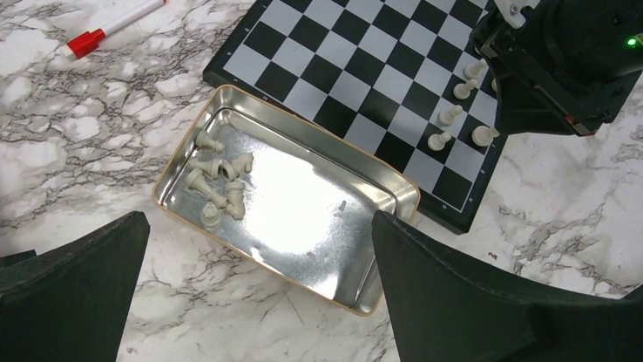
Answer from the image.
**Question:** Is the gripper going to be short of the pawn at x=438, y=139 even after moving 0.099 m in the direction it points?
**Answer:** Yes

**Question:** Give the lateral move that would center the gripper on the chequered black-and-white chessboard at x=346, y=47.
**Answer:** Right: 0.077 m

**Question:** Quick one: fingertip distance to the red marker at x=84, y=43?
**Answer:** 0.290 m

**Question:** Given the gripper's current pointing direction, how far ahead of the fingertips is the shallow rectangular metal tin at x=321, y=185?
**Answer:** 0.132 m

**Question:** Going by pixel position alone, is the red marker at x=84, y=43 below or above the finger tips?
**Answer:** Above

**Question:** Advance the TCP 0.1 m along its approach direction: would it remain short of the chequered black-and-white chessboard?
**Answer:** Yes

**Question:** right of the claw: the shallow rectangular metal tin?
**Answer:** Yes

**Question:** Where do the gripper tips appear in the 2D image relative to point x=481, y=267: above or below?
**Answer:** Above

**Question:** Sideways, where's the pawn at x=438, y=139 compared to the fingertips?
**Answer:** Right: 0.159 m

